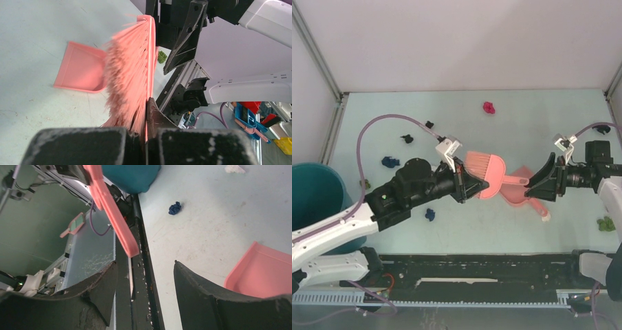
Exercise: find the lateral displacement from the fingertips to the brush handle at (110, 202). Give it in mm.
left 34 millimeters
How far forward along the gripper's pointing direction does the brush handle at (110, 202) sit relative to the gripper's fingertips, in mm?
42 millimeters
